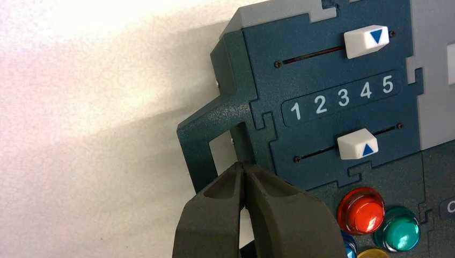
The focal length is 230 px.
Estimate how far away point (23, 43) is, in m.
0.18
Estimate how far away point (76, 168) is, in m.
0.20
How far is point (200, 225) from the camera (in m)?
0.07
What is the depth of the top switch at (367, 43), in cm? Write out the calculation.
Actual size ≈ 1.3 cm
Edge pixels: (363, 28), (370, 52)
Size in pixels = √((370 - 363)² + (52 - 28)²) = 25 px
Distance = focal length · actual size / size in pixels = 230 · 1.3 / 25 = 12.0 cm
